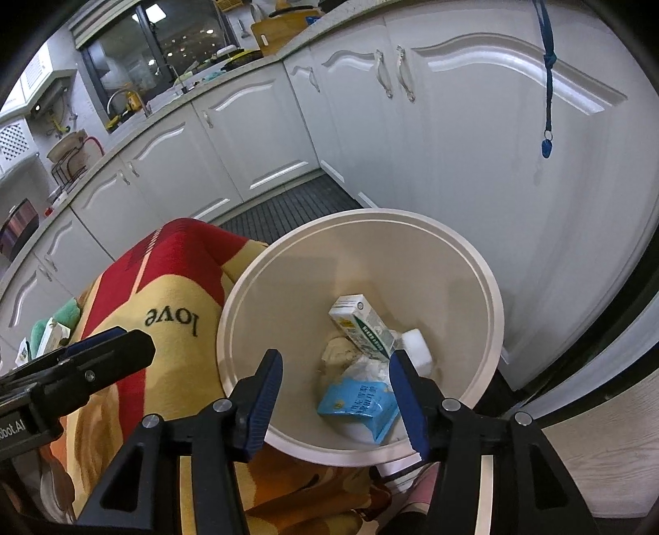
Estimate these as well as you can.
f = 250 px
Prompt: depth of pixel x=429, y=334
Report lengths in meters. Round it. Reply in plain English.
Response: From the viewpoint of this photo, pixel x=429, y=334 is 0.35m away.

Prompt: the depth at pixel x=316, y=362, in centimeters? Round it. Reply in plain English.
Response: The distance from the camera to pixel x=316, y=362 is 41cm.

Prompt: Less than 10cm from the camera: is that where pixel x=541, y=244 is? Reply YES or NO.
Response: NO

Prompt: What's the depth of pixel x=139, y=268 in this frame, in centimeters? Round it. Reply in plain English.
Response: The camera is separated from pixel x=139, y=268 by 24cm.

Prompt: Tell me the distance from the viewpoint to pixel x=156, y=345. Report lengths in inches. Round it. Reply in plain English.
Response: From the viewpoint of this photo, pixel x=156, y=345 is 6in away.

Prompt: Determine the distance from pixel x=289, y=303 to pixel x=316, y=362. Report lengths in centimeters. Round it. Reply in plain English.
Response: The segment joining pixel x=289, y=303 and pixel x=316, y=362 has a length of 13cm.

